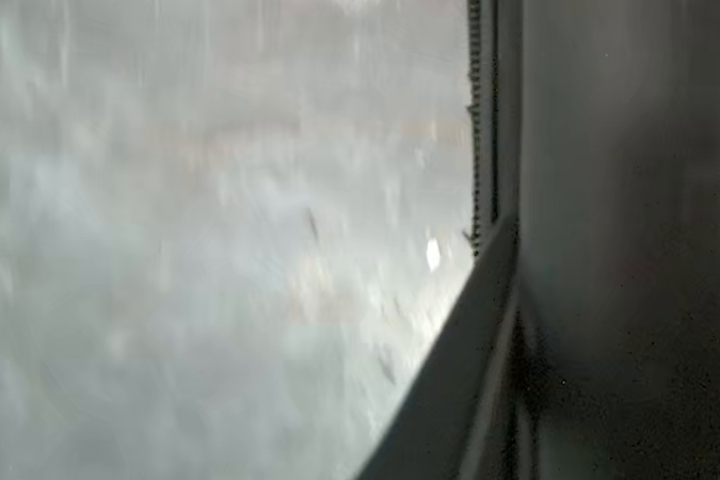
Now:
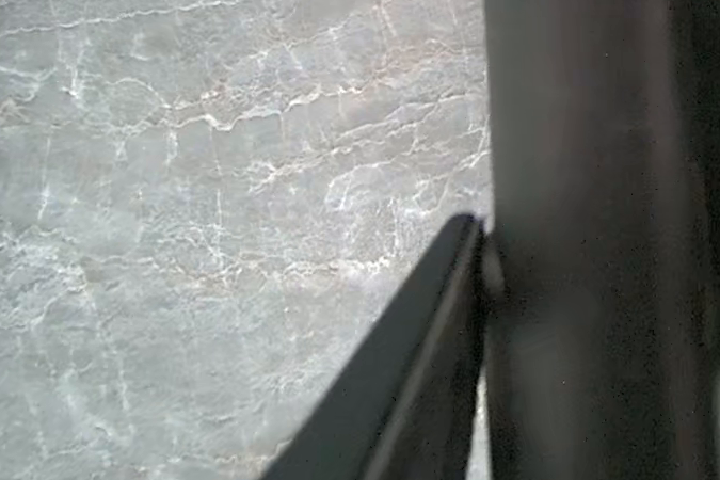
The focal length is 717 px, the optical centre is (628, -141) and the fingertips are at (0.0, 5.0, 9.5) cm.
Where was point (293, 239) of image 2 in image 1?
out of view
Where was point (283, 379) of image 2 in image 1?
[240, 76]
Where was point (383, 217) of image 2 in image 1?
out of view
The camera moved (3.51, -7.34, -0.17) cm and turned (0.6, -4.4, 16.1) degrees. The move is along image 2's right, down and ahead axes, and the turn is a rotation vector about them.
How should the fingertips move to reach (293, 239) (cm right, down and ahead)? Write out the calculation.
Same point in image 1: out of view, so can't triangulate
Depth by eye ≈ 27.2 cm
Right of the camera ≈ -12.7 cm
Down from the camera ≈ 13.5 cm
Offset = (right, down, depth) - fingertips = (-12.7, 13.5, 27.2) - (0.0, 5.0, 9.5) = (-12.7, 8.5, 17.7) cm
Between the fingers? no
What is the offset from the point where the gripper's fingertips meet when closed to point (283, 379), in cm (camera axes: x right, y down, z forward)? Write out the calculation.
Same point in image 1: (240, 76)
Lens distortion: small, but non-square pixels can throw off triangulation
Depth by eye ≈ 26.7 cm
Right of the camera ≈ -12.9 cm
Down from the camera ≈ 18.2 cm
Offset = (right, down, depth) - fingertips = (-12.9, 18.2, 26.7) - (0.0, 5.0, 9.5) = (-12.9, 13.2, 17.2) cm
Between the fingers? no
